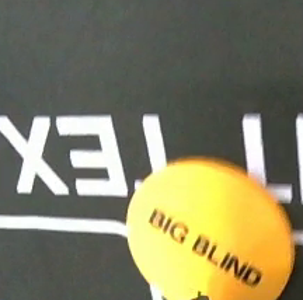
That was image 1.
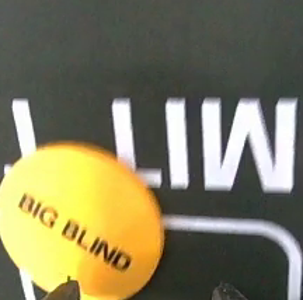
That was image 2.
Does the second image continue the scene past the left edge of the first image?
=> no
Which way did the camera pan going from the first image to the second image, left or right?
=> right
